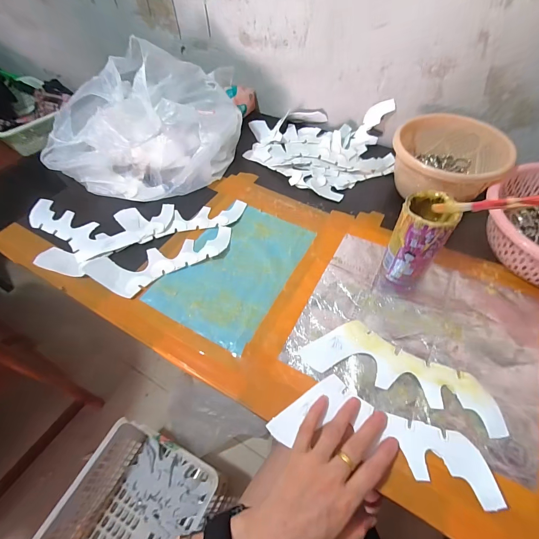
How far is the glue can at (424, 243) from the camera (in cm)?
41.9
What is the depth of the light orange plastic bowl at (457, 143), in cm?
53.0
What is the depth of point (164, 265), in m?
0.485
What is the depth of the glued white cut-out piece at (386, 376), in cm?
37.3
